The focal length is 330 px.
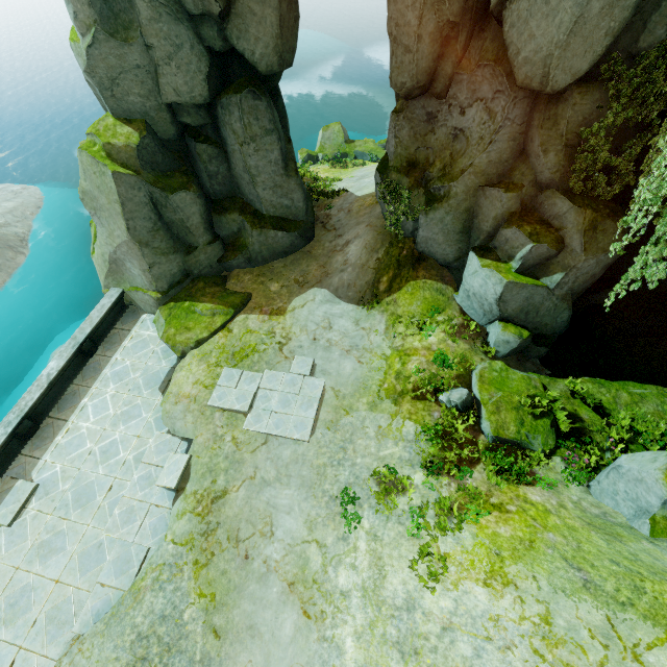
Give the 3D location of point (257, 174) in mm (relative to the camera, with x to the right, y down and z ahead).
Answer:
(-3344, -7033, 14758)

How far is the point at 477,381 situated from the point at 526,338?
223 cm

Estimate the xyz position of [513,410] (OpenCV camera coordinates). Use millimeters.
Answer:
(5450, 2322, 10109)

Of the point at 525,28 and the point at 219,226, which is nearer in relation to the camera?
the point at 525,28

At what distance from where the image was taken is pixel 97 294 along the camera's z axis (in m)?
38.5

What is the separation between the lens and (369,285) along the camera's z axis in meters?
14.4

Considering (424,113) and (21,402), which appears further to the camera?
(21,402)

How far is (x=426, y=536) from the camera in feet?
27.9

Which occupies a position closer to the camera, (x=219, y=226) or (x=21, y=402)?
(x=21, y=402)

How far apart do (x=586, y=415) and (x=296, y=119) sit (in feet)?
276

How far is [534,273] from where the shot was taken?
10.6 m

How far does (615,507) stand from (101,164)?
1938 centimetres

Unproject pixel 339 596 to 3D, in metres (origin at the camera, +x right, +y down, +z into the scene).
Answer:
(0.14, 6.59, 8.35)

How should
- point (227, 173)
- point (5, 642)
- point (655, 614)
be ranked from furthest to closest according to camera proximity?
point (227, 173), point (5, 642), point (655, 614)

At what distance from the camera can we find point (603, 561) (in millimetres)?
5996

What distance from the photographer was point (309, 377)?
41.3 feet

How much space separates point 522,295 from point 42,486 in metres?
17.5

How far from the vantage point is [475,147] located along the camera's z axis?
1080 cm

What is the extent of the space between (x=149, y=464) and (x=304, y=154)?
2805 centimetres

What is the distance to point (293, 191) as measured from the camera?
52.0 ft

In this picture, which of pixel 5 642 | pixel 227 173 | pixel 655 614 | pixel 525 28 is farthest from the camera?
pixel 227 173

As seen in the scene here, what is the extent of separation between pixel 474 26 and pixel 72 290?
43588mm

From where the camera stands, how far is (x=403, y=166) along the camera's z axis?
12359 mm
